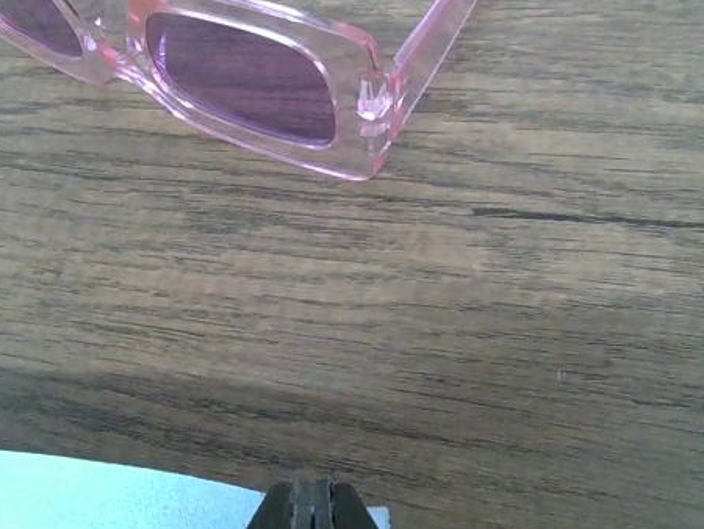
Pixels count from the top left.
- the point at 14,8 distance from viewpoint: 17.3 centimetres
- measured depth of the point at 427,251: 14.5 centimetres
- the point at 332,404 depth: 13.6 centimetres
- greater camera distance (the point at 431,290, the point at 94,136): The point at 94,136
